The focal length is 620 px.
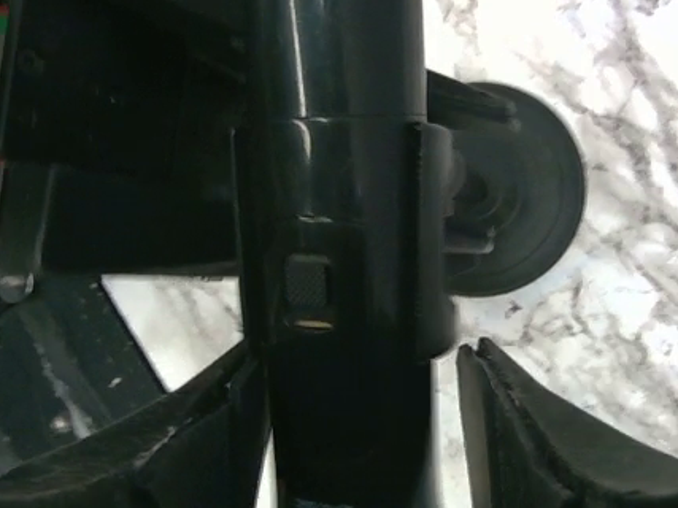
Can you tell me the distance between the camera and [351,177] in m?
0.111

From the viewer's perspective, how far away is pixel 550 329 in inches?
12.57

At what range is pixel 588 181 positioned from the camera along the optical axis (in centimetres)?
31.1

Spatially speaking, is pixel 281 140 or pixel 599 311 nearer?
pixel 281 140

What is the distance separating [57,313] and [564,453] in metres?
0.414

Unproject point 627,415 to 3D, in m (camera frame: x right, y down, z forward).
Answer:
(0.149, 0.083, 0.307)

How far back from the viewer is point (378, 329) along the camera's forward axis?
0.116 m

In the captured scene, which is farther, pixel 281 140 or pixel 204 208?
pixel 204 208

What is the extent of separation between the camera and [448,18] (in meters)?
0.334

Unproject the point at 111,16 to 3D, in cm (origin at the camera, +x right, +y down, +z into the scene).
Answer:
(-4.9, -5.1, 14.0)

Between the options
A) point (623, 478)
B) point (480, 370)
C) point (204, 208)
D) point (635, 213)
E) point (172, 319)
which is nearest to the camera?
point (623, 478)

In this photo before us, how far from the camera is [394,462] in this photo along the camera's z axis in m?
0.123

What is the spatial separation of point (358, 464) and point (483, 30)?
0.271 m

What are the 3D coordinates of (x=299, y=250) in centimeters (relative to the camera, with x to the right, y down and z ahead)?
(-0.7, -0.1, 11.5)

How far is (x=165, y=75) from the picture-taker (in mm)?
156

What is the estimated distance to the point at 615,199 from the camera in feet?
1.006

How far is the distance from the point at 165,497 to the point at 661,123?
0.302 meters

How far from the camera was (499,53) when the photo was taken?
1.066 feet

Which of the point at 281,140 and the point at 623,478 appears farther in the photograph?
the point at 281,140

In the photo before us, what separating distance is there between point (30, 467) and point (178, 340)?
32.6 centimetres

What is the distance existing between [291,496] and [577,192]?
23.2cm

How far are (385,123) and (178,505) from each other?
0.227 feet

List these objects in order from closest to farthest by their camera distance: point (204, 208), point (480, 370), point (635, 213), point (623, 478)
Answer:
1. point (623, 478)
2. point (480, 370)
3. point (204, 208)
4. point (635, 213)
